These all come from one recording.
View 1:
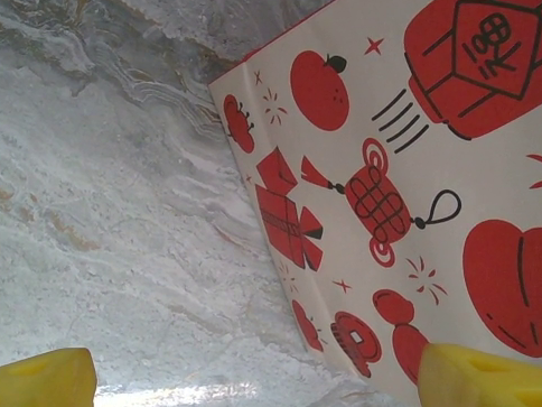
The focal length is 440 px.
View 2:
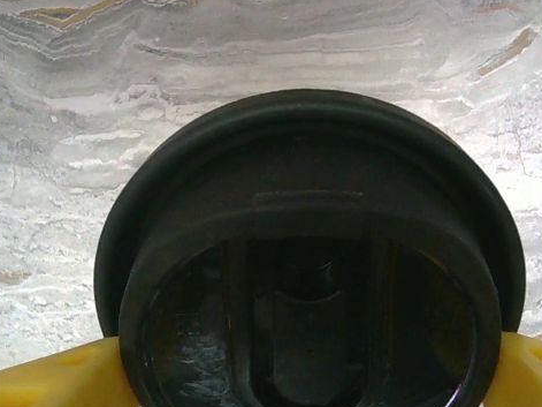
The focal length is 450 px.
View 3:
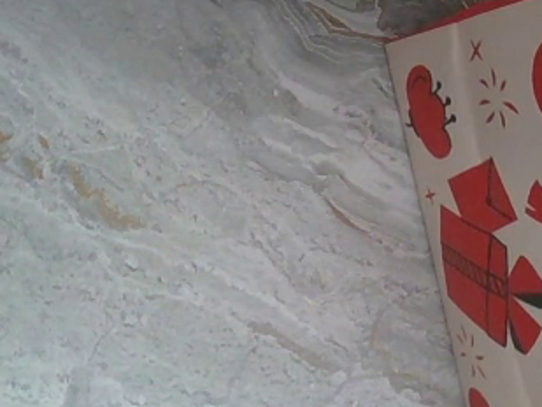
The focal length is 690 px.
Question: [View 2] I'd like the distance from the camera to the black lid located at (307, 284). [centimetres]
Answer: about 7.7 centimeters

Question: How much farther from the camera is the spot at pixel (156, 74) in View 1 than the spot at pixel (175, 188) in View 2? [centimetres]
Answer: 18.8 centimeters

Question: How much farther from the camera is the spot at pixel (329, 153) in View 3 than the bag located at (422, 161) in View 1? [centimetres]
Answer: 10.8 centimeters

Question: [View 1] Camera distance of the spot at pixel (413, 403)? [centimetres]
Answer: about 24.0 centimeters

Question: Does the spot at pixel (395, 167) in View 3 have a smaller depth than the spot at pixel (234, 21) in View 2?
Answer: nope

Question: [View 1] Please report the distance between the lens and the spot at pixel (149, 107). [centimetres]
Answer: about 27.0 centimeters

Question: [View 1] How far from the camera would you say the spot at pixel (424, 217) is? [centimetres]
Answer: about 19.0 centimeters

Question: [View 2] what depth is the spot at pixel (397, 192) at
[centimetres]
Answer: about 7.1 centimeters

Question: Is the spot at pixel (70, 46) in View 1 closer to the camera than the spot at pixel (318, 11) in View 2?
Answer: nope

